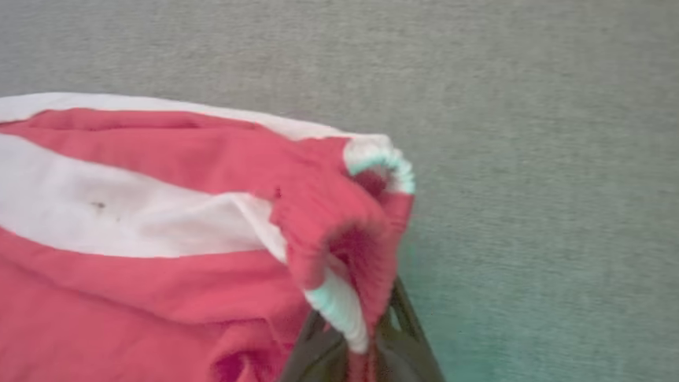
Prompt: How much is the distance from the spot at [93, 339] to the spot at [28, 116], in cm?
Response: 11.3

Prompt: Give the depth of the spot at [442, 7] relative to the camera. In cm, please.
Response: 18.9

Prompt: The spot at [105, 83] from the spot at [638, 71], distance, in cm?
Response: 25.1

Prompt: How far is the spot at [79, 366] from the spot at [442, 7], in cm?
Response: 21.5

Prompt: What's the camera's distance to the spot at [619, 363], in cm?
Response: 12.5

Prompt: The spot at [93, 339] — depth, in cm?
Response: 14.6

